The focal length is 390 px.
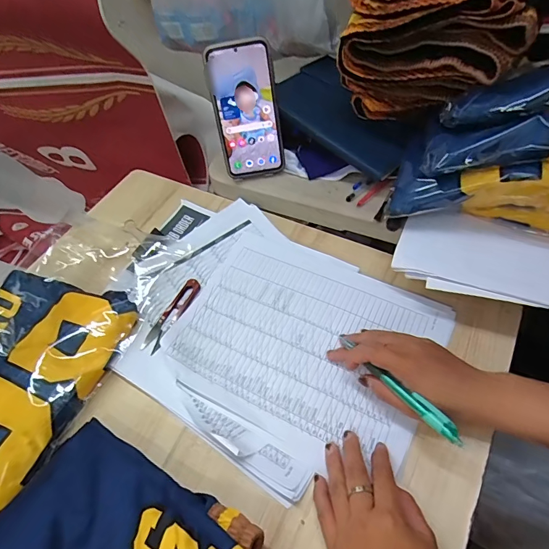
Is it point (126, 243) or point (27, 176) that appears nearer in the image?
point (126, 243)

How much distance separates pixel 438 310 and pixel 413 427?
0.137 meters

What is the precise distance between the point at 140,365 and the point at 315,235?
0.918ft

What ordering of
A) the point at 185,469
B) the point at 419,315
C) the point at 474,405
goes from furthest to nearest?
the point at 419,315
the point at 185,469
the point at 474,405

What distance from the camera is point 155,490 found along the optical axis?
13.21 inches

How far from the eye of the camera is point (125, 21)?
4.022 ft

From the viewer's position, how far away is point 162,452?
1.294 feet

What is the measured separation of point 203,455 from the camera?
389 mm

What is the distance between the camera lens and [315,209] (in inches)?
20.48

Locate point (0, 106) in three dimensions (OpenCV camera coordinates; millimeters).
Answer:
(-825, -506, 1179)

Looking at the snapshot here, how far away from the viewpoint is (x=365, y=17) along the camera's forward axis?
44.1 centimetres

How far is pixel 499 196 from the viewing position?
402 mm

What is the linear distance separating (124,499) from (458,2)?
1.810ft

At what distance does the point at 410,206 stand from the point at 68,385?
416 millimetres

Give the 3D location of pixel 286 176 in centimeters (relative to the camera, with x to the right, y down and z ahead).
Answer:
(1.7, -13.8, 55.8)

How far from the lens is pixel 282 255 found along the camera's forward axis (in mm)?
513

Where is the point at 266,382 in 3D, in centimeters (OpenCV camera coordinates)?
(-0.9, 11.5, 41.9)

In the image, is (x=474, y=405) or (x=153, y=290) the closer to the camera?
(x=474, y=405)

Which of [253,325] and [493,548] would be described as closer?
[253,325]

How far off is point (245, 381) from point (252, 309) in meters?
0.090

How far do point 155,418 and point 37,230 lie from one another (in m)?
1.336

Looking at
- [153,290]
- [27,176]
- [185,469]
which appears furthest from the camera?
[27,176]

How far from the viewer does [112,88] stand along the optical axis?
103.5cm
